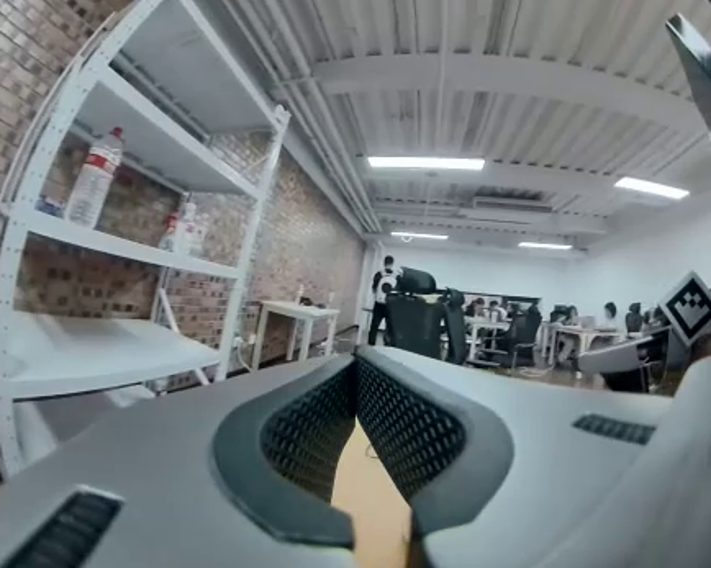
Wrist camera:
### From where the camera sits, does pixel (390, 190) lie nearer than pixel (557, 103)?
No

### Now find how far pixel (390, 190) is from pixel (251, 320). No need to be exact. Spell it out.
Three hundred ten centimetres

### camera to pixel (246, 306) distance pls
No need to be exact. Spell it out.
Two hundred eleven centimetres

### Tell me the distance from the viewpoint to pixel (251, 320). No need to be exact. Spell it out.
Two hundred twenty-two centimetres

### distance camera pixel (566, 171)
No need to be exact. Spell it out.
Two hundred forty-one centimetres

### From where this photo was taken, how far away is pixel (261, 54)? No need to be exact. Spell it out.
One hundred seventeen centimetres

